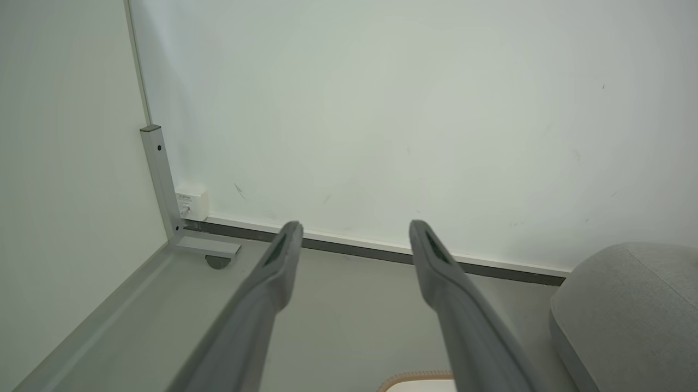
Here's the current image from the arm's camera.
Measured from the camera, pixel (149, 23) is 60 cm away.
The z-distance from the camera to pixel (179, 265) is 75 cm.
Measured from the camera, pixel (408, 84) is 63 cm away.
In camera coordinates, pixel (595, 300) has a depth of 52 cm.
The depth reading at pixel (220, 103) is 68 cm.
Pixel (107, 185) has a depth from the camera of 50 cm.
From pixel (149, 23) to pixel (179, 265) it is 62 cm.
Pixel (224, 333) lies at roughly 6 cm from the camera.
